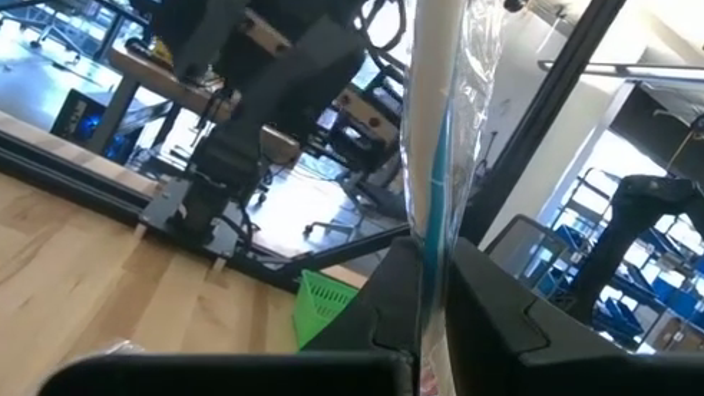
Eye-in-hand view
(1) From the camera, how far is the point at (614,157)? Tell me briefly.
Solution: The range from the camera to the point at (614,157) is 4.861 metres.
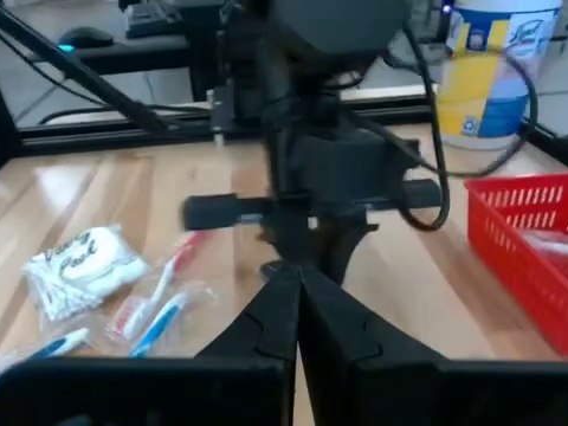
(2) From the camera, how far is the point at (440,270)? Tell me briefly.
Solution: The range from the camera to the point at (440,270) is 0.332 metres.
